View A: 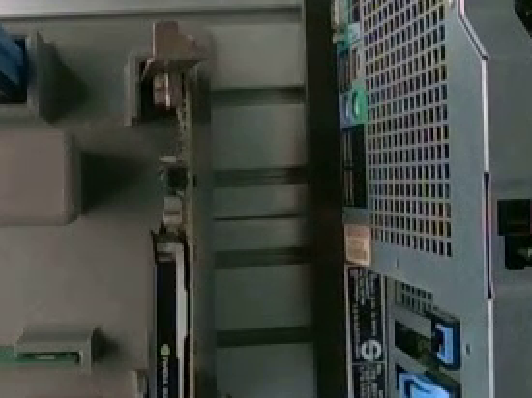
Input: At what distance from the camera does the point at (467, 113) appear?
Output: 23.2 cm.
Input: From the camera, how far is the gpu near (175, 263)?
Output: 29.4 cm.
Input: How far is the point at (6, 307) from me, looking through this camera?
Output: 35.6 cm.
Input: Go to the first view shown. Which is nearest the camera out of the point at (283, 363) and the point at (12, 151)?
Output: The point at (12, 151).
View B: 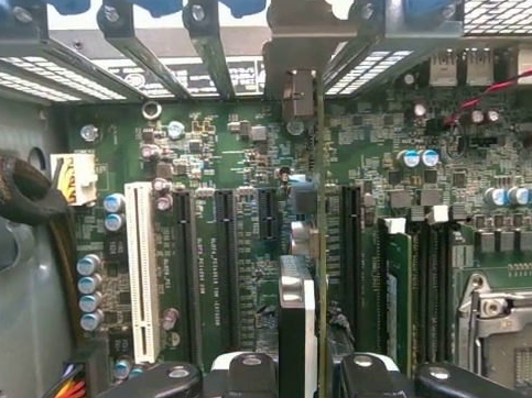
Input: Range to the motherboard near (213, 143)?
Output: 21.4 cm.
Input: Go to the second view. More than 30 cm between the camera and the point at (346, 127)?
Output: Nope.
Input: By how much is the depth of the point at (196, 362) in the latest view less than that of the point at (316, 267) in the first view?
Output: 15.1 cm.
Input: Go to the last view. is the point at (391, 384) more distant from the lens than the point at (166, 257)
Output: Nope.
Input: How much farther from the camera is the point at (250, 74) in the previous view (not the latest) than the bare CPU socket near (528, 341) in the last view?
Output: 15.5 cm.
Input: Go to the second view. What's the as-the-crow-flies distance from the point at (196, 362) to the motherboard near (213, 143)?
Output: 11.0 cm.
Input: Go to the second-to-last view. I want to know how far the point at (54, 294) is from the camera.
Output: 36.0 cm.
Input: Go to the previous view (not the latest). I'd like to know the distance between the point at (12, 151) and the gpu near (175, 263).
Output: 9.2 cm.
